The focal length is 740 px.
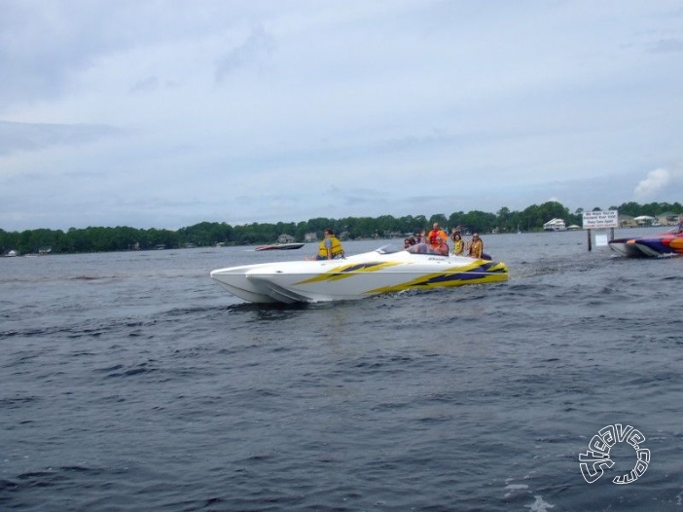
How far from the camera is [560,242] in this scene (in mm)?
73125

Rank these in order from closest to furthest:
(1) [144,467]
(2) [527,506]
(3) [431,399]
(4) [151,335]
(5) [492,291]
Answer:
(2) [527,506], (1) [144,467], (3) [431,399], (4) [151,335], (5) [492,291]

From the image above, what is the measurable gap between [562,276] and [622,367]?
14.0 metres

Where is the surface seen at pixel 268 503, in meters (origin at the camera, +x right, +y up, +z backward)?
(-0.59, -1.97, -5.89)

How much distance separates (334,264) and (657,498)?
12.9 meters

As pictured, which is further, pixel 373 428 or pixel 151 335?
pixel 151 335

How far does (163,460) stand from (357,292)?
11.6 m

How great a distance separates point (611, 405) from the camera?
780cm

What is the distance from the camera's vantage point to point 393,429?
7.49 m

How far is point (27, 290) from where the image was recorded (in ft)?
108

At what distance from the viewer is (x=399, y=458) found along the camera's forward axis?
665 centimetres

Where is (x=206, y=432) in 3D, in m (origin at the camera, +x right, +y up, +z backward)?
(-1.41, -1.85, -7.73)

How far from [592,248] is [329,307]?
31889 mm

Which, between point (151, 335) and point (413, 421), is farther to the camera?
point (151, 335)

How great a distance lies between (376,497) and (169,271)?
4306 cm

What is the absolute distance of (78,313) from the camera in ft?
66.8

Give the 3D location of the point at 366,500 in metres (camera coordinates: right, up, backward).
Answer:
(0.20, -1.93, -5.83)

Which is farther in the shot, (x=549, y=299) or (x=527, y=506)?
(x=549, y=299)

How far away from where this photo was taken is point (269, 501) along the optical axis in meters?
5.92

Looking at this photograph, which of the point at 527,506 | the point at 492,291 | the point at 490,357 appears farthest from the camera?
the point at 492,291

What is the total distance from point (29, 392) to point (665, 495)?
26.5 ft

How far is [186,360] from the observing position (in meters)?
11.9

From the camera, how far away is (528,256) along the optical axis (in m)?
42.7
